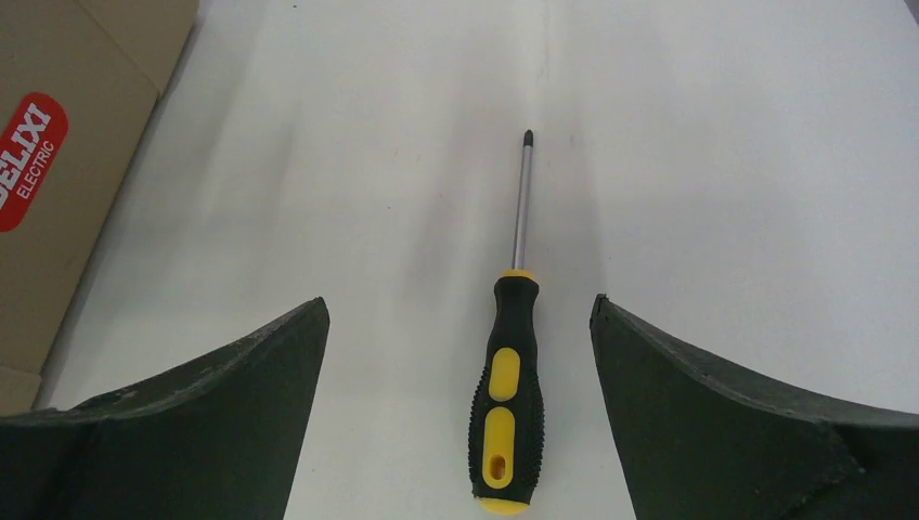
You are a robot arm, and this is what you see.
Passing an item from the spot of the screwdriver near (x=505, y=423) to the spot of the red label near (x=33, y=135), which image direction does it move: left or right? left
Panning a tight window horizontally from the red label near (x=33, y=135) toward the screwdriver near (x=505, y=423): is that a pan to the left or right? right
Suppose the gripper picks items starting from the bottom of the frame and working up. Which of the red label near (x=33, y=135) or the screwdriver near (x=505, y=423) does it pick second? the red label
